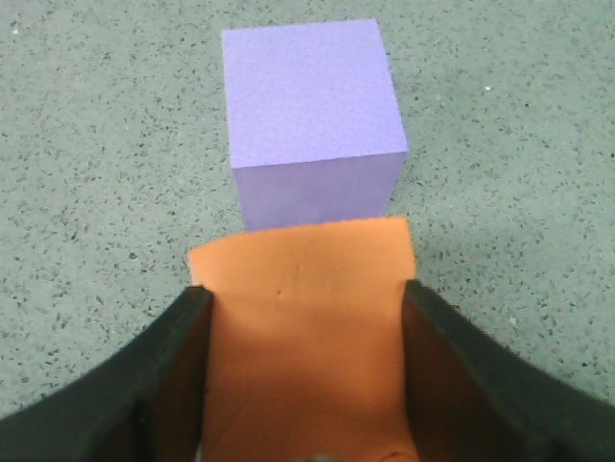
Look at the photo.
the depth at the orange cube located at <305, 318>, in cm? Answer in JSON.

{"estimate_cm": 11.3}

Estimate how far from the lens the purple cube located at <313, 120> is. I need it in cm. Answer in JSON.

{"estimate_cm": 16.4}

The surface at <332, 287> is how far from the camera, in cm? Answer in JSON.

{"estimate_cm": 11.6}

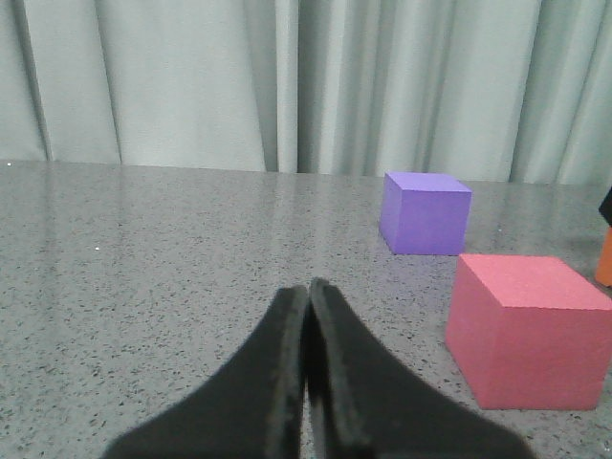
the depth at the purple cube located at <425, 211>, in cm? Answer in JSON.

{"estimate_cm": 40.1}

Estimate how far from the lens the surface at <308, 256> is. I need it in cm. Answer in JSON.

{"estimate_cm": 39.8}

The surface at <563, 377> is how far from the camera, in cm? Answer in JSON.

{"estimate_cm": 23.2}

